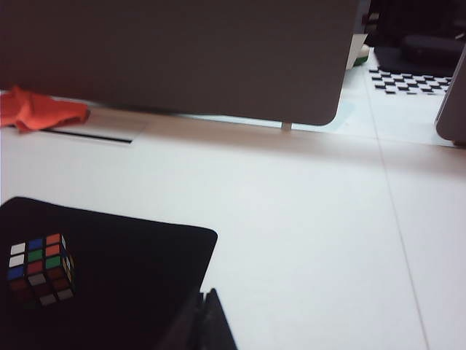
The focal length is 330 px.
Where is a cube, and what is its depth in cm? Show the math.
Pixel: (41, 264)
Opposite edges: (31, 240), (49, 304)
Size in pixels = √((49 - 31)² + (304 - 240)²) = 66 px
Actual size ≈ 7.9 cm
Depth = focal length × actual size / size in pixels = 330 × 7.9 / 66 = 39.5 cm
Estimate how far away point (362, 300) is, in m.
0.412
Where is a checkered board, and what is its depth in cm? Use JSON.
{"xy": [408, 84], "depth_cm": 99.0}
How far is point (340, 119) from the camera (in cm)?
80.6
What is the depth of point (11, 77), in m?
0.838
